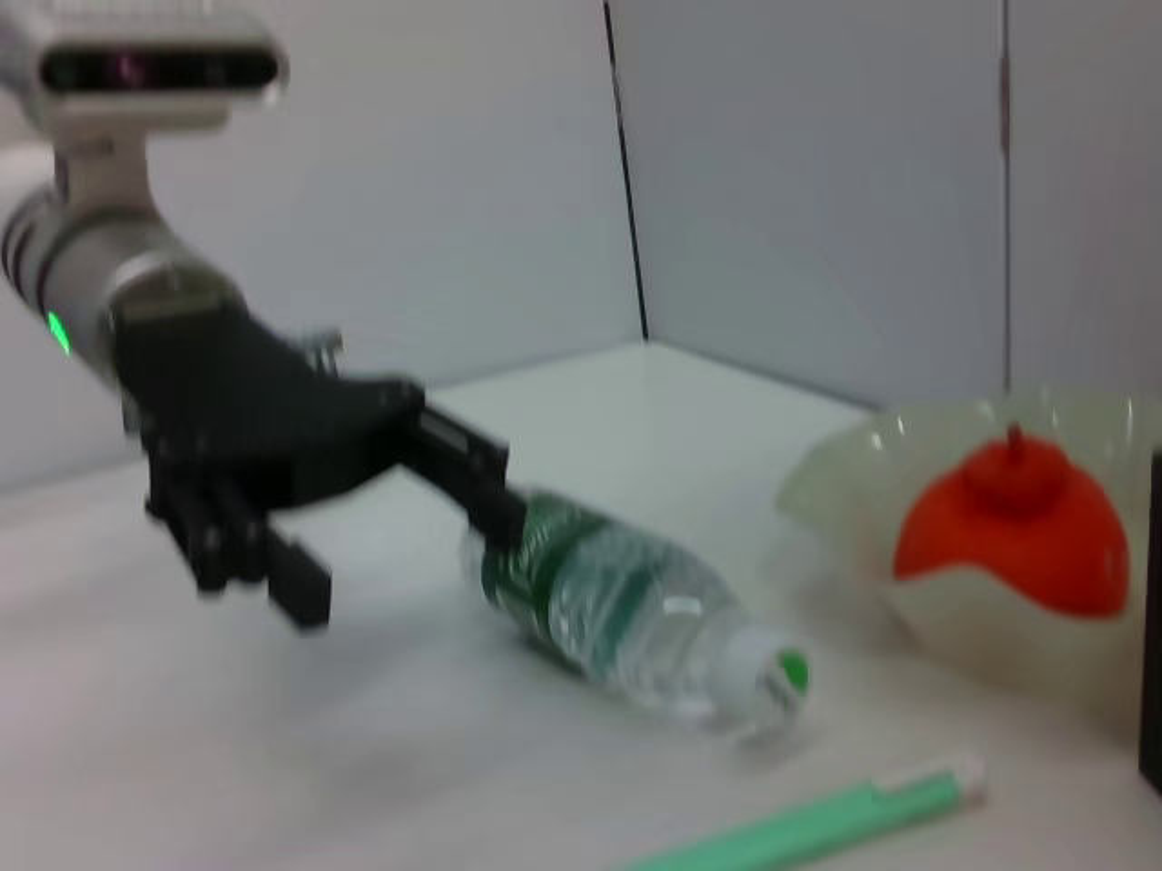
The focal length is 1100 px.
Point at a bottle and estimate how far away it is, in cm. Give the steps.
Position in the image: (625, 606)
Opposite edges: (593, 682), (683, 546)
Size in the image = sqrt((683 - 593)^2 + (682 - 546)^2) = 163 px
True size: about 6.3 cm
Depth = focal length * true size / size in the image = 1100 * 6.3 / 163 = 42.5 cm
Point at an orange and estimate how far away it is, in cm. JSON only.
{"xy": [1008, 528], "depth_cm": 41.7}
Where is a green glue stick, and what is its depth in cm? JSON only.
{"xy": [816, 828], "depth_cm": 33.0}
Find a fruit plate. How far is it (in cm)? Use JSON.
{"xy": [846, 490], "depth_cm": 48.5}
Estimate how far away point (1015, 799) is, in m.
0.345
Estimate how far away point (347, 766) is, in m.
0.405
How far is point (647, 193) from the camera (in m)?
0.901
